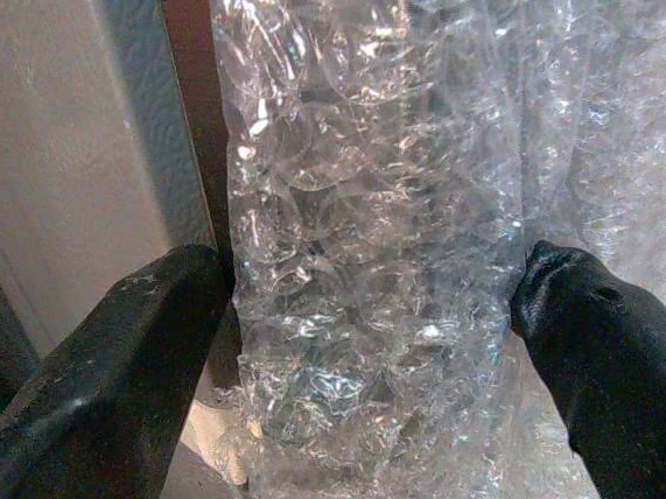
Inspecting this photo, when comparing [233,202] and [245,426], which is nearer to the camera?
[233,202]

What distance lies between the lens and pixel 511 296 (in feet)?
0.287

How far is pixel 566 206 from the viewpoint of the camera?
9.3 centimetres

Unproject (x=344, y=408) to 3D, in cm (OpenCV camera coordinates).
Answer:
(0.2, 3.2, 9.5)

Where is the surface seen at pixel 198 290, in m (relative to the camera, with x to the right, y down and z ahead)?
(-0.023, 0.007, 0.081)

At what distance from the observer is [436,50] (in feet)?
0.222

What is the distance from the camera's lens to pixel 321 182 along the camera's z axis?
0.250 ft

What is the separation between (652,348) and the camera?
63 mm

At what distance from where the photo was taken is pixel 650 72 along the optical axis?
80mm

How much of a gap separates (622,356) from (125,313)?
7.1 cm

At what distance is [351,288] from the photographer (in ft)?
0.276

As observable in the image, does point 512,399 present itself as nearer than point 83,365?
No

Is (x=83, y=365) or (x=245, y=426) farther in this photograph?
(x=245, y=426)

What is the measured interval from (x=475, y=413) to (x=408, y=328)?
27 millimetres

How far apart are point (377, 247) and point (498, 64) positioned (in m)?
0.034

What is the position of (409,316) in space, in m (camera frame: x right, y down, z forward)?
(0.014, 0.012, 0.086)

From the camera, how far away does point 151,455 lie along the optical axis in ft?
0.217

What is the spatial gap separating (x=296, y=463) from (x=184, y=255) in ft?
0.163

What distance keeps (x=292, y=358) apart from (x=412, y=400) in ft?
0.082

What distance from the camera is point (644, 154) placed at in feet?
0.298

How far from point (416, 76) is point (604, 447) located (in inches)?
2.48
